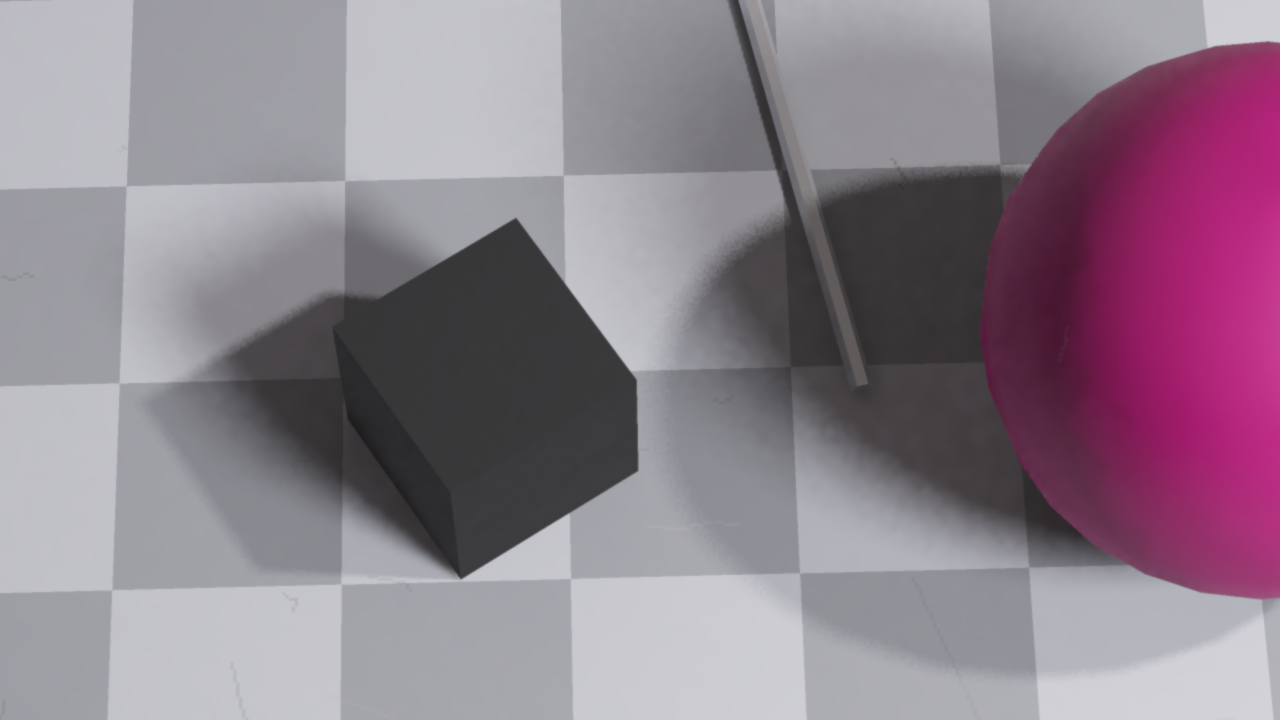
depth reading for the point at [559, 483] (cm) = 55.7
estimated depth of the block @ [488, 397] (cm) = 54.3
the point at [155, 575] depth estimate (cm) = 56.4
line length the point at [35, 669] to the block @ [488, 397] (cm) = 7.5
